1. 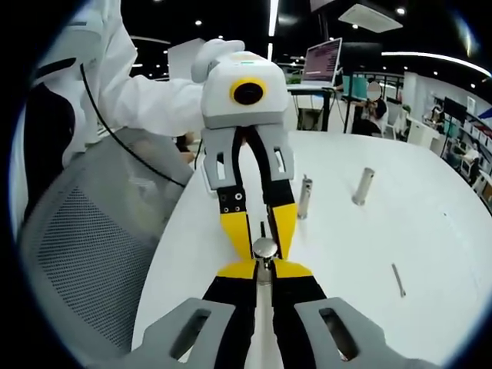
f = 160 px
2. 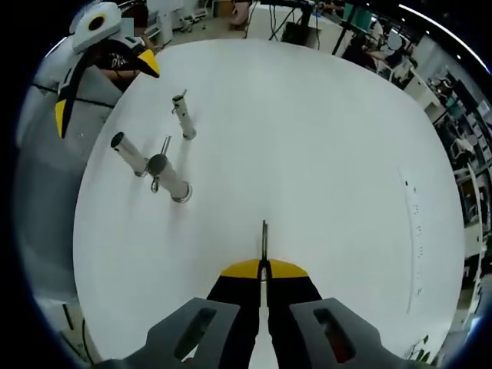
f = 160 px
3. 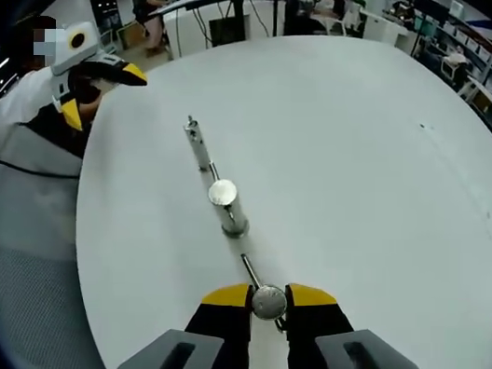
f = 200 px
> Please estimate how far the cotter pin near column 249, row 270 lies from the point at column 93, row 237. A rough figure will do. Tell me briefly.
approx 197 mm
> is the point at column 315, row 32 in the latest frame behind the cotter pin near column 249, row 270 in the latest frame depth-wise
yes
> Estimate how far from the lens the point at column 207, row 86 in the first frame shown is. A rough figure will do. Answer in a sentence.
It's roughly 106 mm from the lens.
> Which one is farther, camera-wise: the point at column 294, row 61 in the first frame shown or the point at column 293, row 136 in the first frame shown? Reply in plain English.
The point at column 294, row 61 in the first frame shown, by depth.
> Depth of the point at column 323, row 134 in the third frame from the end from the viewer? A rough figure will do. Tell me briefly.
About 542 mm.
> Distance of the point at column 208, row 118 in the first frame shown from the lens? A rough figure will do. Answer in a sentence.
I'd say 127 mm.
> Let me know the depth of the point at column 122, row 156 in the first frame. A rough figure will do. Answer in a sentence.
That's 215 mm.
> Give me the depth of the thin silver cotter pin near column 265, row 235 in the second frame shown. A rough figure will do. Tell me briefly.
Around 161 mm.
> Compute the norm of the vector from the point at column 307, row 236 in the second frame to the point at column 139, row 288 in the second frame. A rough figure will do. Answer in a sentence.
It's about 203 mm.
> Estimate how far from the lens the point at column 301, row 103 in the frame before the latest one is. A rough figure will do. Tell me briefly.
About 240 mm from the camera.
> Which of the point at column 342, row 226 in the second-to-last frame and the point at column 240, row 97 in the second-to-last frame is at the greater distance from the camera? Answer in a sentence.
The point at column 240, row 97 in the second-to-last frame, it's more distant.
